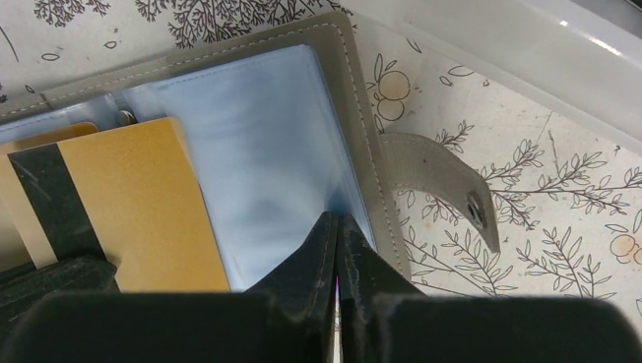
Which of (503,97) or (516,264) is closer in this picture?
(503,97)

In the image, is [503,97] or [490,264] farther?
[490,264]

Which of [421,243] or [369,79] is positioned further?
[421,243]

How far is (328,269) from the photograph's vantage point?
0.095 m

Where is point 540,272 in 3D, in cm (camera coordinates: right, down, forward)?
(8.4, 3.5, 16.0)

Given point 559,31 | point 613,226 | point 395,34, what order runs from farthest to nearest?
point 613,226 → point 395,34 → point 559,31

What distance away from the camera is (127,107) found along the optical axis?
5.45 inches

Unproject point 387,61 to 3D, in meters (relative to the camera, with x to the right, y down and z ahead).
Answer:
(0.021, -0.038, 0.131)

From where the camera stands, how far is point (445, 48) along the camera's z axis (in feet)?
0.317

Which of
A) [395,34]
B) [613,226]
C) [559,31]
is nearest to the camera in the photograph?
[559,31]

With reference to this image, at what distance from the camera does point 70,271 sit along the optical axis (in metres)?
0.137

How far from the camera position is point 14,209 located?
0.133 meters

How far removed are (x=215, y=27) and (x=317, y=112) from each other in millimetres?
41

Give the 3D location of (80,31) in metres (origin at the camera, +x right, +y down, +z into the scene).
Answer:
(-0.076, -0.047, 0.135)

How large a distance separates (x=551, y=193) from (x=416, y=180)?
0.048m

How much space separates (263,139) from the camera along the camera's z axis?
137mm

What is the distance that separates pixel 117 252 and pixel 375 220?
8.8 centimetres

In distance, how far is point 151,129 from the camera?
13.5 cm

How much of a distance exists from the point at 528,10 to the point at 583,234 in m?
0.104

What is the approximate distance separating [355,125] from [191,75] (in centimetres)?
5.4

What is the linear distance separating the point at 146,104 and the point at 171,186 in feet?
0.090

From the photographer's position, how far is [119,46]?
0.136 meters

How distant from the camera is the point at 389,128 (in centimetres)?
14.1
